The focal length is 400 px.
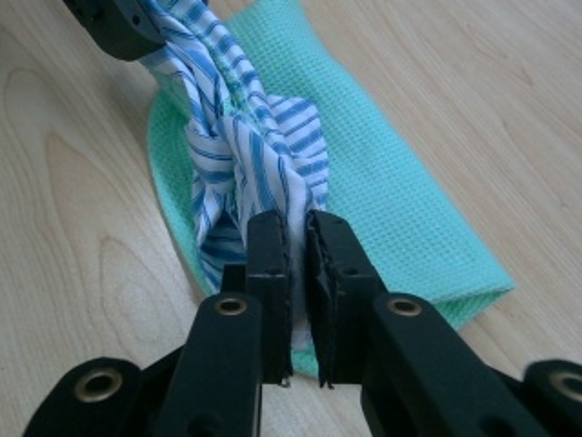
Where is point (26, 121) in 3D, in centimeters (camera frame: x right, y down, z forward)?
(-11.5, -4.2, 16.3)

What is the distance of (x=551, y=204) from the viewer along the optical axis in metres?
0.220

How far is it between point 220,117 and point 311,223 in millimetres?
43

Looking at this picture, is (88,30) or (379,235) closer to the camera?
(88,30)

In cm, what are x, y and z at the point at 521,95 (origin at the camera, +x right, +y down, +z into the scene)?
(14.6, -7.8, 26.2)

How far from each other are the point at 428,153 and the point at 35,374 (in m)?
0.200

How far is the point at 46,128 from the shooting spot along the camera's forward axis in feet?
0.537

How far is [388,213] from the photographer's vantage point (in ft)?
0.542

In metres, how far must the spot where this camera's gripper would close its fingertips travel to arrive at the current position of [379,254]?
0.056

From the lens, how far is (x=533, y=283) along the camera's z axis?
191mm

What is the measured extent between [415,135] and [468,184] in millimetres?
37

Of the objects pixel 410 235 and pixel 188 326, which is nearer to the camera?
pixel 188 326

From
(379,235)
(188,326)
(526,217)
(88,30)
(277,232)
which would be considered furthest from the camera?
(526,217)

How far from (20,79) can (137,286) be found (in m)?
0.116

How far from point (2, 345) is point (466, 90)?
26.8 centimetres

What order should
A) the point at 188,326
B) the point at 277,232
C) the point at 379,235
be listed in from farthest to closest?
1. the point at 379,235
2. the point at 188,326
3. the point at 277,232

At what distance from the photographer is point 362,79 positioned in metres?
0.231

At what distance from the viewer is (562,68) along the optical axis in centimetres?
29.1

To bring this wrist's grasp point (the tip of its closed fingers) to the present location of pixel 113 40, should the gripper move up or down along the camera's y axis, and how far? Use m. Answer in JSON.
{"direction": "up", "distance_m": 0.059}

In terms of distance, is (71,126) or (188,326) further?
(71,126)

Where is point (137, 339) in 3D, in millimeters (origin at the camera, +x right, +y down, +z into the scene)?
(-54, 42, 134)

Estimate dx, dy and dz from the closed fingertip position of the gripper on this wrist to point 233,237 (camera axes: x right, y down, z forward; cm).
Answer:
(-2.0, 0.0, 2.1)

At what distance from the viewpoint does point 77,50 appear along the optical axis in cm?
18.9

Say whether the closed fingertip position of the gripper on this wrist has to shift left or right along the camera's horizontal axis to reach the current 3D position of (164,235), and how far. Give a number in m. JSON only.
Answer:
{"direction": "left", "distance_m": 0.051}

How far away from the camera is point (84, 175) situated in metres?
0.158

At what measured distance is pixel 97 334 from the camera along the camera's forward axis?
13.1 centimetres

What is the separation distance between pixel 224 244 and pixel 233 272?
58mm
